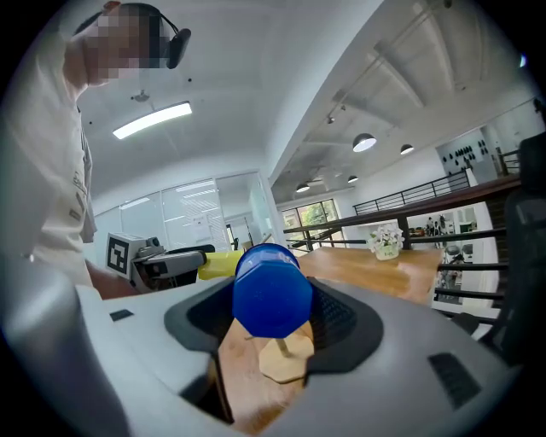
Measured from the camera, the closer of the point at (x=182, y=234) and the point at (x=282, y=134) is the point at (x=282, y=134).
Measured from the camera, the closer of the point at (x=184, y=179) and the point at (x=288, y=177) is the point at (x=184, y=179).
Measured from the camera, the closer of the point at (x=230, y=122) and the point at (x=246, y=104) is the point at (x=246, y=104).
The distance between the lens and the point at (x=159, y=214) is 206 cm.
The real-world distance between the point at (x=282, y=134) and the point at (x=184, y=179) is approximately 212 cm.
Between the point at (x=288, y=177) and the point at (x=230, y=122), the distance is 412 cm.
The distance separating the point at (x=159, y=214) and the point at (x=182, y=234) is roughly 65 cm.
